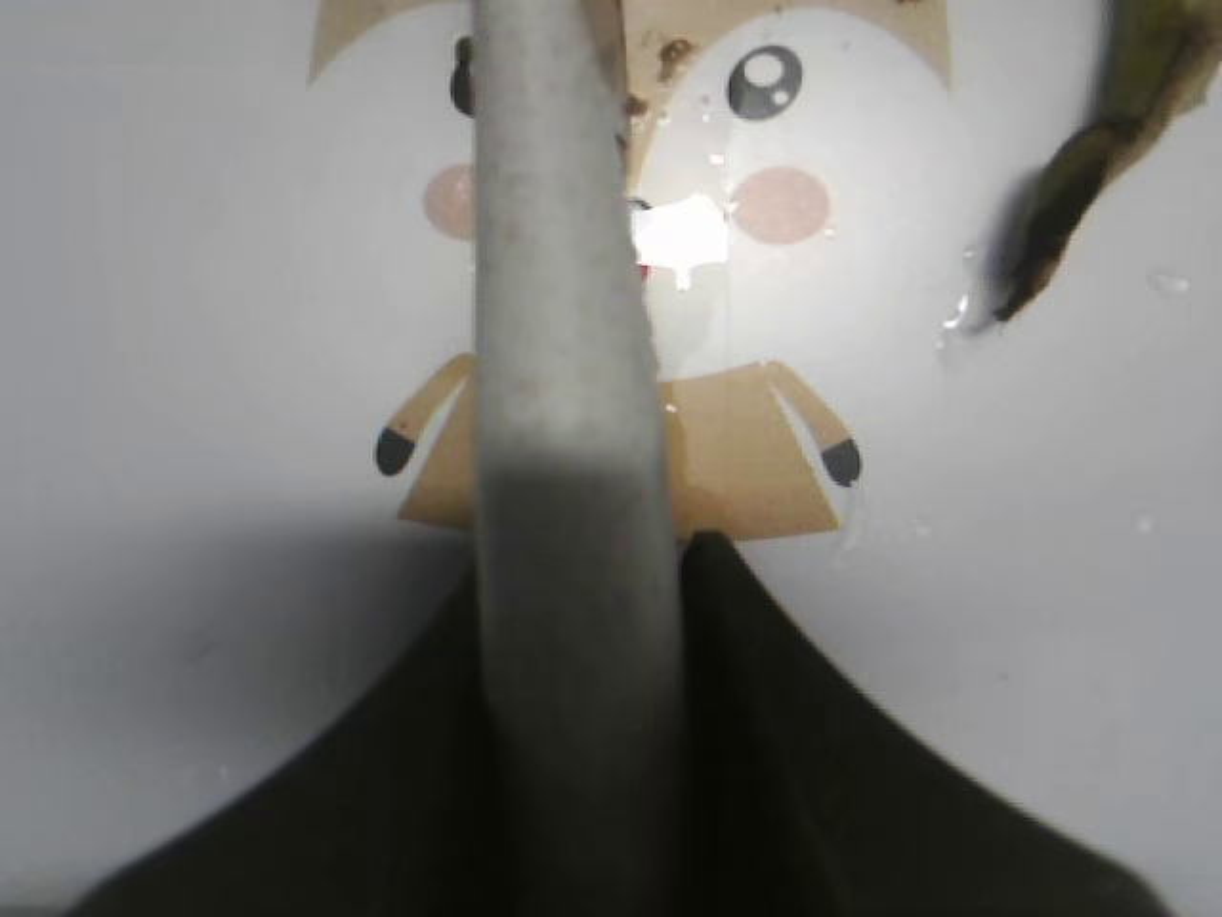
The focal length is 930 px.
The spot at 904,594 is 0.0 centimetres above the table.
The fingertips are 1.5 centimetres off the table.
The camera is 13.4 centimetres above the table.
